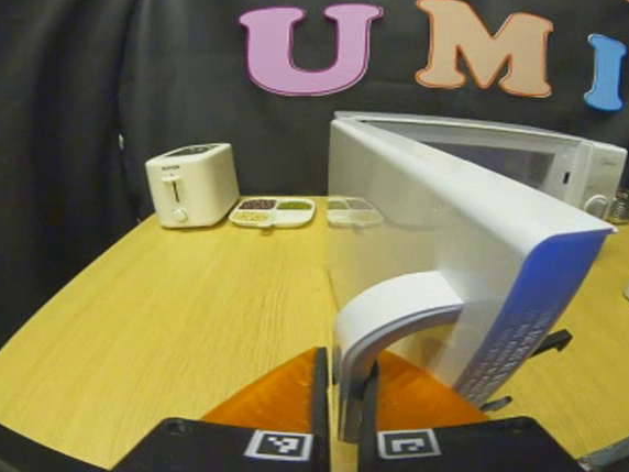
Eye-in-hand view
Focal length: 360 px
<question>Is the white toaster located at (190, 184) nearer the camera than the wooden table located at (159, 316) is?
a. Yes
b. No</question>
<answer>b. No</answer>
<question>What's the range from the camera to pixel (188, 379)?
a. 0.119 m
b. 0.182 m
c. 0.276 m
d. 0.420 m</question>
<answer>c. 0.276 m</answer>
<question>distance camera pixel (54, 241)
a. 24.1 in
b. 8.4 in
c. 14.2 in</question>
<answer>a. 24.1 in</answer>
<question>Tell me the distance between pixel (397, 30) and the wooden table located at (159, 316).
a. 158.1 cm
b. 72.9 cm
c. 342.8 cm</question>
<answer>b. 72.9 cm</answer>
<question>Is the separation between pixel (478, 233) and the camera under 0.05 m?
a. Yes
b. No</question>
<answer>b. No</answer>
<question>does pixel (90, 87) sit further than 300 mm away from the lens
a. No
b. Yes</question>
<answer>b. Yes</answer>
